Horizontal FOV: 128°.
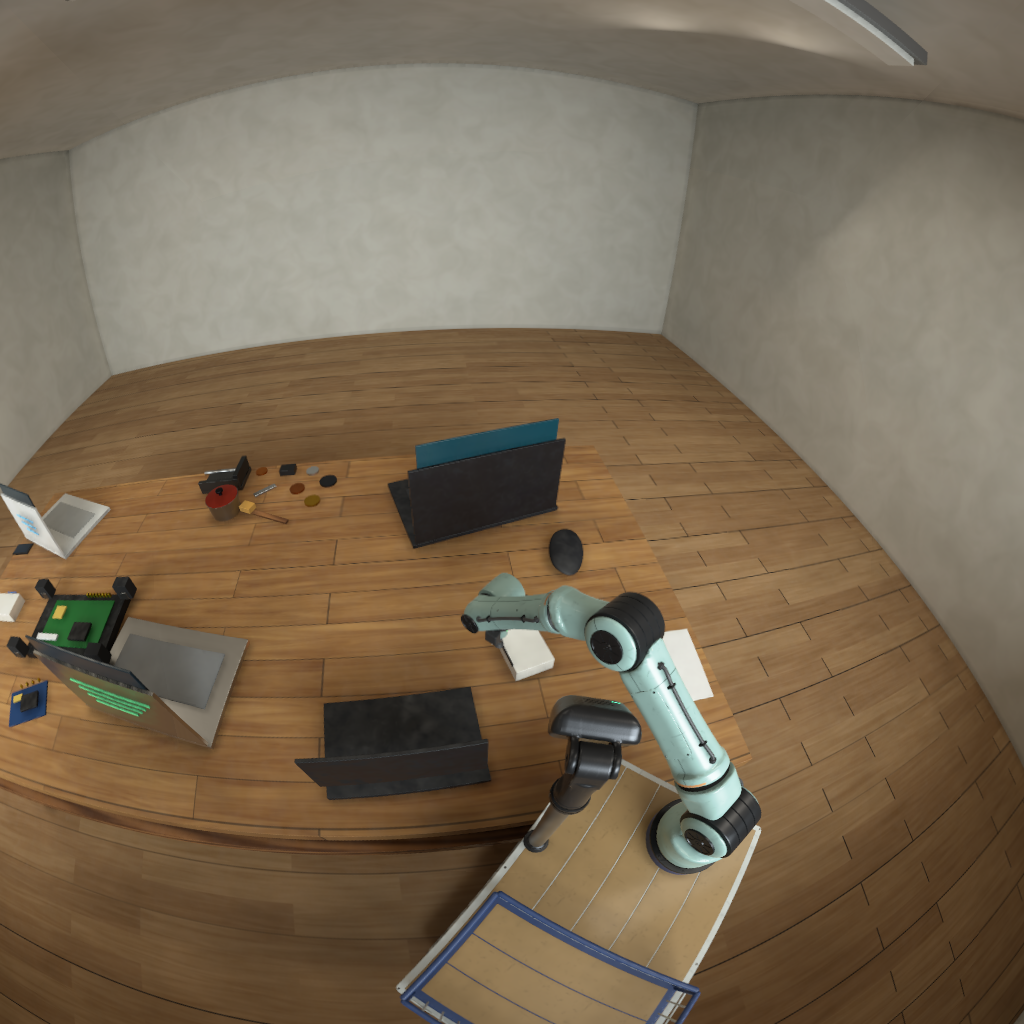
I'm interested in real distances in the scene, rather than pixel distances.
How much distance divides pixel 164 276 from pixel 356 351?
3.106m

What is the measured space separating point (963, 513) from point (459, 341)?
551.2 cm

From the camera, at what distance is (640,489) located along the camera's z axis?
329.7 centimetres

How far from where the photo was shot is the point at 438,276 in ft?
17.412

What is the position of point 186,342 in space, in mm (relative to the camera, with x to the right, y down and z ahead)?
(-4563, -2376, 5003)

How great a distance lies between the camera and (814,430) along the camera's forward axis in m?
3.661

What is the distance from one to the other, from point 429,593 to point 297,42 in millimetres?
4831

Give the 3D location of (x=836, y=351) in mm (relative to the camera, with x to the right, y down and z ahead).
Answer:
(2902, -1435, 3217)

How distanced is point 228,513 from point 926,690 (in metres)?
3.999

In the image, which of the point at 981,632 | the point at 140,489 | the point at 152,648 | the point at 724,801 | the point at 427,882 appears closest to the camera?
the point at 724,801

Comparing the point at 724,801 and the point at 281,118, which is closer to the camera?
the point at 724,801

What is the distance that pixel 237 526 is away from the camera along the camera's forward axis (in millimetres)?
1650

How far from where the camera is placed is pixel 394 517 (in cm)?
175.4

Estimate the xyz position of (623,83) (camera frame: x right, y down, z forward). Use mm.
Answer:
(1390, -5341, 3828)

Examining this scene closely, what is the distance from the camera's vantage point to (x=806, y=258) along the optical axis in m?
3.289

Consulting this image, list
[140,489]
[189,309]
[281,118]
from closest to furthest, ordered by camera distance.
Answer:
[140,489] → [281,118] → [189,309]

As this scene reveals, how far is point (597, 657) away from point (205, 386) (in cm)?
554.4

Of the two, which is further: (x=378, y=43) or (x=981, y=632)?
(x=378, y=43)

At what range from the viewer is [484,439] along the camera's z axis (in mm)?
1480

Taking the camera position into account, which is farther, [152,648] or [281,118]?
[281,118]

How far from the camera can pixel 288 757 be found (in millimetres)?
1004

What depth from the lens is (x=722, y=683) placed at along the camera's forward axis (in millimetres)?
2085

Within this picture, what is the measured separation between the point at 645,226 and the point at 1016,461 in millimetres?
5236
